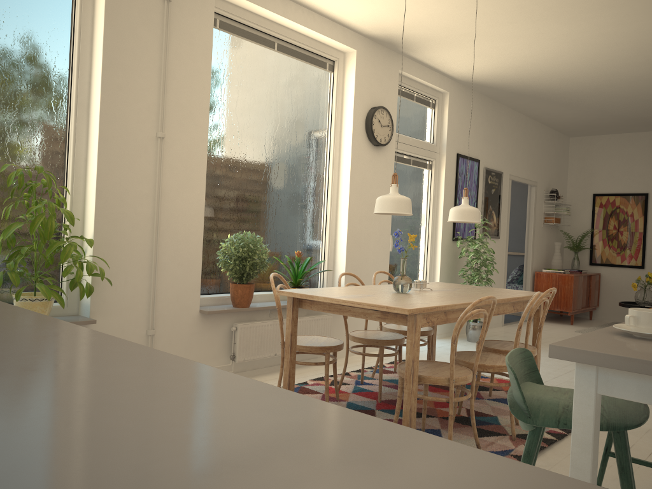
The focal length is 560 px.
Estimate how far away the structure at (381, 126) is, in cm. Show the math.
Opposite edges: (379, 106), (379, 146)
True span ≈ 37.4 cm
Span in pixels = 146 − 106 = 40 px
Depth = focal length × true span / span in pixels = 560 × 37.4 / 40 = 523.6 cm
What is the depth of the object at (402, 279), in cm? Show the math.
Opposite edges: (400, 229), (400, 293)
True span ≈ 38.3 cm
Span in pixels = 293 − 229 = 64 px
Depth = focal length × true span / span in pixels = 560 × 38.3 / 64 = 335.1 cm
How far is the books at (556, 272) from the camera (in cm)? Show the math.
Opposite edges: (542, 271), (570, 272)
True span ≈ 40.0 cm
Span in pixels = √((570 − 542)² + (272 − 271)²) = 28 px
Depth = focal length × true span / span in pixels = 560 × 40.0 / 28 = 800.0 cm
